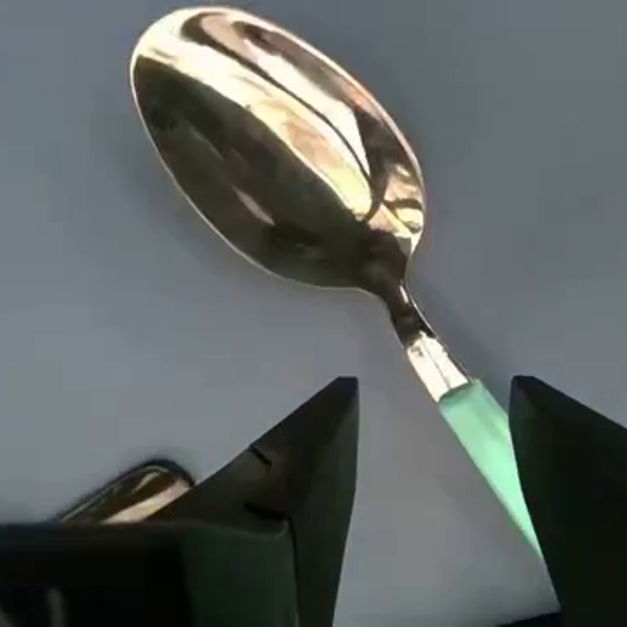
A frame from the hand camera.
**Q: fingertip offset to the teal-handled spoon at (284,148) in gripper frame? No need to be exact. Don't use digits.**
left: three centimetres, up: five centimetres, forward: one centimetre

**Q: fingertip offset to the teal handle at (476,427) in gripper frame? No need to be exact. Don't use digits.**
right: one centimetre, down: two centimetres, forward: two centimetres

